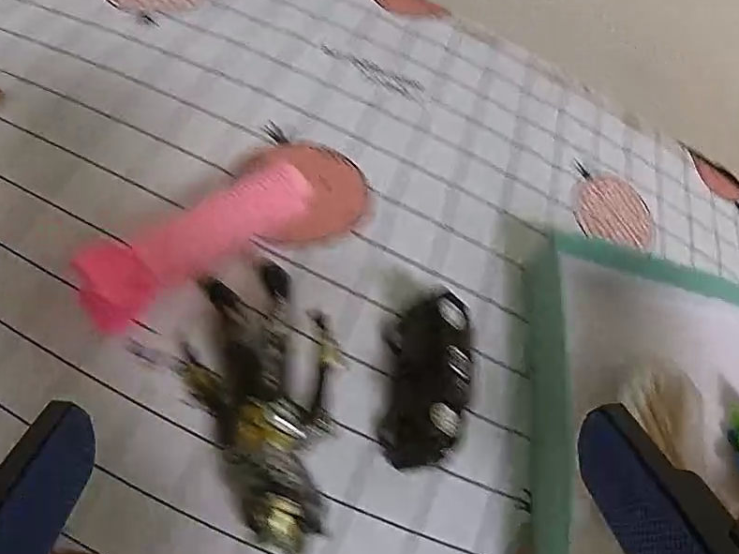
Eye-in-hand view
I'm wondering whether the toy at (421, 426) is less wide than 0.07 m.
yes
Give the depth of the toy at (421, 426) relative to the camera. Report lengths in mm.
200 mm
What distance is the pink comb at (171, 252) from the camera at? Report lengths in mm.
215 mm
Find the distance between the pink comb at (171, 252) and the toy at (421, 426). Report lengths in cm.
11 cm
